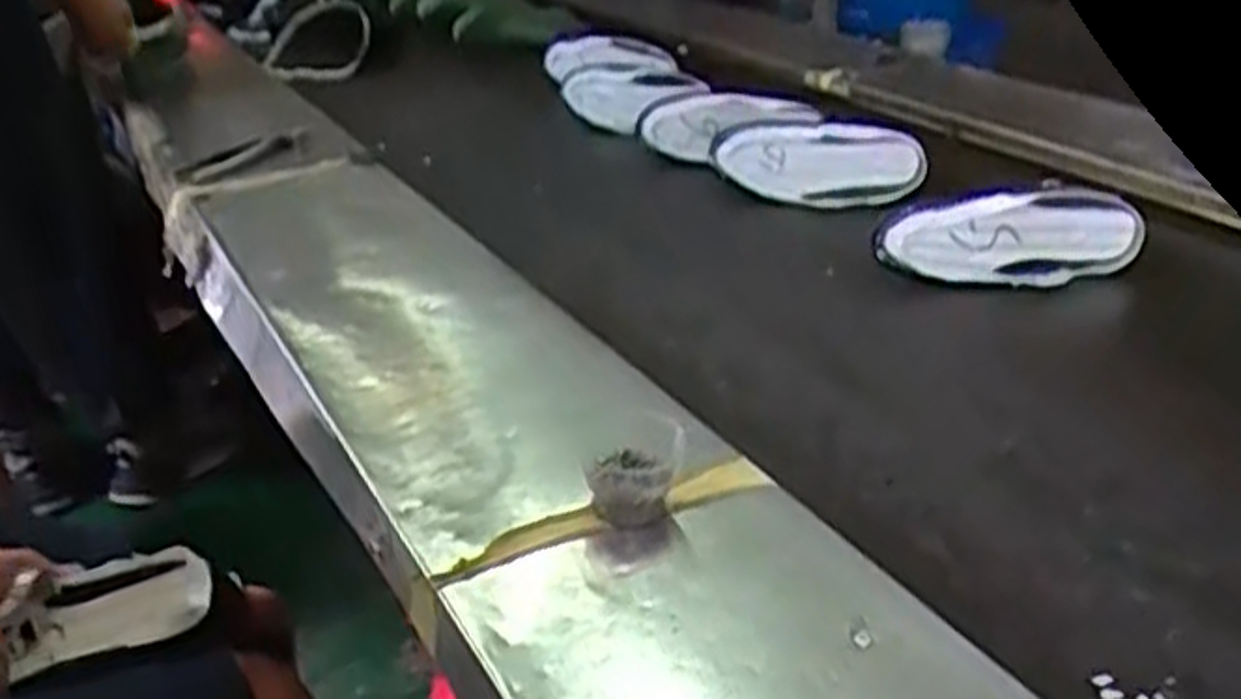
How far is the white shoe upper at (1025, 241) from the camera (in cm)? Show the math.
Edge pixels: (882, 263), (1143, 218)
Actual size ≈ 24.0 cm
Size in the image = √((1143 - 882)² + (263 - 218)²) = 265 px
Focal length ≈ 1170 px
Depth = focal length × actual size / size in the image = 1170 × 24.0 / 265 = 106.0 cm
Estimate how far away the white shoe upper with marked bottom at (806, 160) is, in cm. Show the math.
Edge pixels: (713, 165), (928, 165)
Actual size ≈ 23.4 cm
Size in the image = 928 - 713 = 215 px
Depth = focal length × actual size / size in the image = 1170 × 23.4 / 215 = 127.3 cm
